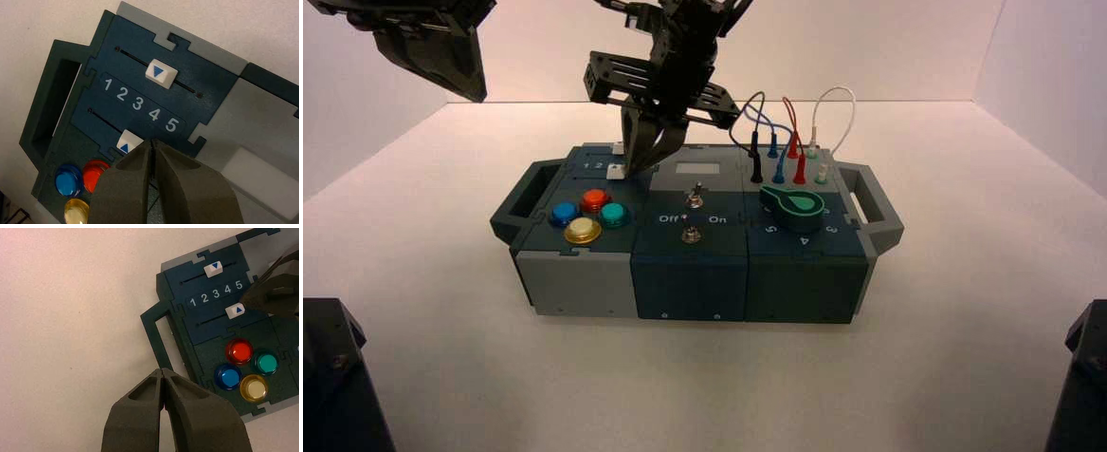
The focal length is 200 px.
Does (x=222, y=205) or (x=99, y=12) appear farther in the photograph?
(x=99, y=12)

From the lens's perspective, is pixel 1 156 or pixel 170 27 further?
pixel 1 156

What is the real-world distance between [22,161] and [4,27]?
22.3 centimetres

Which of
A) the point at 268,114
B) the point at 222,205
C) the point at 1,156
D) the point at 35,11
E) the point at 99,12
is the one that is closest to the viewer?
the point at 222,205

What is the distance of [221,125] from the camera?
0.133 m

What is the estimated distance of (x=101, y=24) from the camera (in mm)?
153

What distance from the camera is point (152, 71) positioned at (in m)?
0.128

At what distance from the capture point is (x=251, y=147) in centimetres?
12.9

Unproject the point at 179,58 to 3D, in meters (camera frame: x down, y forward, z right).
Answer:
(-0.036, 0.136, 0.020)

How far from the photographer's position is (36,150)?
193 millimetres

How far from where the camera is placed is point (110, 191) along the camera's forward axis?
0.071 metres

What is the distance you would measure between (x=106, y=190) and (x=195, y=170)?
38mm

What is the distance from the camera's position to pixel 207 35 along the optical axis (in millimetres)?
209

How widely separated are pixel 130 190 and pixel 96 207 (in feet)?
0.043

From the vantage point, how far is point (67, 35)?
0.267 meters

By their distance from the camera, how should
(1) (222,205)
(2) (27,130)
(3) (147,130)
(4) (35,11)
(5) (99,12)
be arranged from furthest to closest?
(4) (35,11) → (5) (99,12) → (2) (27,130) → (3) (147,130) → (1) (222,205)

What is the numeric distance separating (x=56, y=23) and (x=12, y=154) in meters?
0.237

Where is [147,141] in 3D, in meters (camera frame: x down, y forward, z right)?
(0.020, 0.135, -0.002)

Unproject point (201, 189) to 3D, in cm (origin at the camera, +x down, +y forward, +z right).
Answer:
(2.8, 7.3, 1.9)

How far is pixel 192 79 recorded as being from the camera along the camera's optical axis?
0.135m

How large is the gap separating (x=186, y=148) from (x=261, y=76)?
6.6 cm

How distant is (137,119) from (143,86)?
2.5cm

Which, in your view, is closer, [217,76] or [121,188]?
[121,188]
